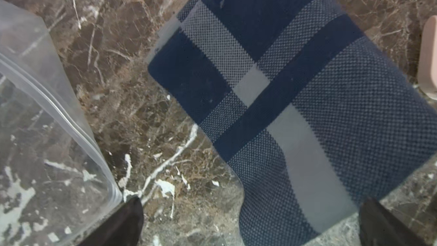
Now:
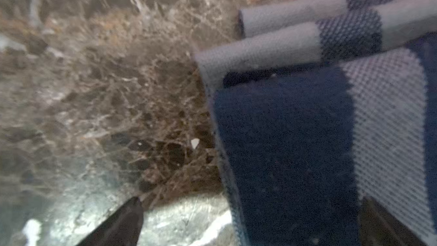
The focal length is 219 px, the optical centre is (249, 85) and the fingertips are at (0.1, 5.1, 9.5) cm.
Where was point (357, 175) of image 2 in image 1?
[211, 61]
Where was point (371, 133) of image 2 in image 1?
[201, 40]
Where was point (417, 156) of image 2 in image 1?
[227, 35]
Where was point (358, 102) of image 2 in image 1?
[186, 32]
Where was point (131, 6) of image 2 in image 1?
[126, 60]
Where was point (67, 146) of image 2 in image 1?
[126, 121]
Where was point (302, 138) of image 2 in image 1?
[179, 60]
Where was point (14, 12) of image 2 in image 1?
[98, 85]
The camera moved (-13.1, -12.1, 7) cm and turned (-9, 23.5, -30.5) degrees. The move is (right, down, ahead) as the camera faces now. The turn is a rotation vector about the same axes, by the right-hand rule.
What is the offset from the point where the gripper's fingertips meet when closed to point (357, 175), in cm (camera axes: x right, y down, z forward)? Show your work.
In image 1: (211, 61)
Lens distortion: small
Without the rotation = (211, 61) rotated by (9, -23.5, 30.5) degrees = (139, -27)
Shift in x = 139 - 357 = -218 px
Pixels from centre = 139 - 249 = -110 px
Depth = (focal length * move right - pixels from centre * move ahead) / shift = (219 * (-13.1) - (-110) * 7) / (-218) = (-2868.9 - (-770)) / (-218) = -2098.9 / (-218) = 9.6 cm
Right of the camera ~ 4.8 cm
Down from the camera ~ 3.7 cm
Offset = (right, down, depth) - fingertips = (4.8, 3.7, 9.6) - (0.1, 5.1, 9.5) = (4.7, -1.4, 0.1) cm
Between the fingers? maybe
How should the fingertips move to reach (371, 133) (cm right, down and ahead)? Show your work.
In image 1: (201, 40)
Lens distortion: small
Without the rotation = (201, 40) rotated by (9, -23.5, 30.5) degrees = (140, -58)
Shift in x = 140 - 371 = -231 px
Pixels from centre = 140 - 249 = -109 px
Depth = (focal length * move right - pixels from centre * move ahead) / shift = (219 * (-13.1) - (-109) * 7) / (-231) = (-2868.9 - (-763)) / (-231) = -2105.9 / (-231) = 9.1 cm
Right of the camera = (x - centre x) * depth / focal length = (371 - 249) * 9.1 / 219 = 5.1 cm
Down from the camera = (y - centre y) * depth / focal length = (133 - 85) * 9.1 / 219 = 2.0 cm
Offset = (right, down, depth) - fingertips = (5.1, 2.0, 9.1) - (0.1, 5.1, 9.5) = (5.0, -3.1, -0.4) cm
Between the fingers? no
